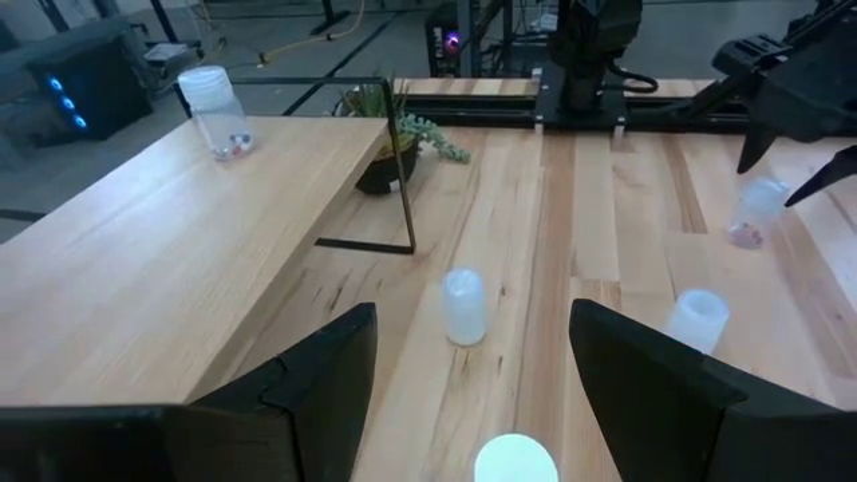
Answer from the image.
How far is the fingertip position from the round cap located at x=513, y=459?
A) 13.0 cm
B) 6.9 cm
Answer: A
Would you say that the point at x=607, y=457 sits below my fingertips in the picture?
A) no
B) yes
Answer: B
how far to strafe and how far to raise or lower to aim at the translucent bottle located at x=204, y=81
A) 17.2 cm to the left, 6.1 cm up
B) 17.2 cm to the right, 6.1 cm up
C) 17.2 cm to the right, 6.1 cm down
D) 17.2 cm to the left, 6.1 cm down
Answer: A
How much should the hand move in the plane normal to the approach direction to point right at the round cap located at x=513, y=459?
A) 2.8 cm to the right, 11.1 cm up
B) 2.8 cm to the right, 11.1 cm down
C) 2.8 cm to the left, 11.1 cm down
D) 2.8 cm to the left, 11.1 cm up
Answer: B
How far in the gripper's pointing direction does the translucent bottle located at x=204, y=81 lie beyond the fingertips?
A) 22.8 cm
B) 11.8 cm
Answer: A
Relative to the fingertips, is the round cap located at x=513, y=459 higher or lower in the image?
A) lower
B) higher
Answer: A
